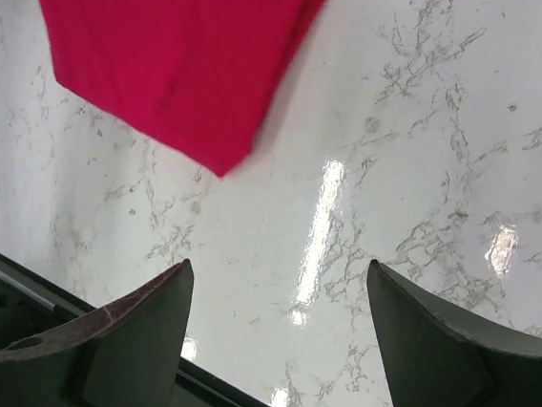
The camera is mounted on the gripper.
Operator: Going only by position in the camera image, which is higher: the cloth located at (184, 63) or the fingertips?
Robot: The cloth located at (184, 63) is higher in the camera image.
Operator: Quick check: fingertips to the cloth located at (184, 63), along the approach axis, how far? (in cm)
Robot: 26 centimetres in the pointing direction.
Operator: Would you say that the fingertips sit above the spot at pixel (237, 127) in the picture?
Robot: No.
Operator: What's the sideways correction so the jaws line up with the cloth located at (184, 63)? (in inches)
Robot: My estimate is 3 inches left.
